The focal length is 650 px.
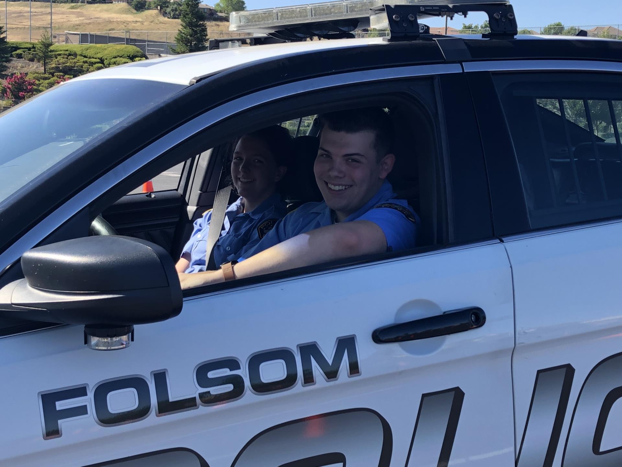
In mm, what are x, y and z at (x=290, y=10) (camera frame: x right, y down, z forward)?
(-77, -816, 2396)

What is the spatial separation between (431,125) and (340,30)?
3.02 ft

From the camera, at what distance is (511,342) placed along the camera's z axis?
1585 millimetres

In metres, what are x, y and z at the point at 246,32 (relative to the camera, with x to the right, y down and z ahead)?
(-0.26, -0.80, 2.62)

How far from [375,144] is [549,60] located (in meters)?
0.58

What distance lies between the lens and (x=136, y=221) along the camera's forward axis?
10.3 feet

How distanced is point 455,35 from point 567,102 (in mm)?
383

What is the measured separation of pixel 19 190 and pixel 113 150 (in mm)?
226

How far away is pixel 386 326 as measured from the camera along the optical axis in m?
1.51

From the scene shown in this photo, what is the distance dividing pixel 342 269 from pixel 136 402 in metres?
0.57

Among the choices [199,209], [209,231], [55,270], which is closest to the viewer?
[55,270]

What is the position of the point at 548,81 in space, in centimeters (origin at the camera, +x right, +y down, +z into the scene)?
(68, -44, 187)

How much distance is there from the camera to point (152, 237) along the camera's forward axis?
3119 mm

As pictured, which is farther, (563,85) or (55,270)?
(563,85)

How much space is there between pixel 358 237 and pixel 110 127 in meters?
0.71

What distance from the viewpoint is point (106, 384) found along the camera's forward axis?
130 centimetres

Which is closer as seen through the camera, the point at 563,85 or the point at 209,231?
the point at 563,85

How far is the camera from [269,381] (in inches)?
55.0

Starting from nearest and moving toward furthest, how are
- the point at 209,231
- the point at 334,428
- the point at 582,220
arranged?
1. the point at 334,428
2. the point at 582,220
3. the point at 209,231

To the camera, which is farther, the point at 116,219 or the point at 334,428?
the point at 116,219

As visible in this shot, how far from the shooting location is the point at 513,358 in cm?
159

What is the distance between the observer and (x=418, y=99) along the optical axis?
171 cm

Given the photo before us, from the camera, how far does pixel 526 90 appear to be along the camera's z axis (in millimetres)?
1833
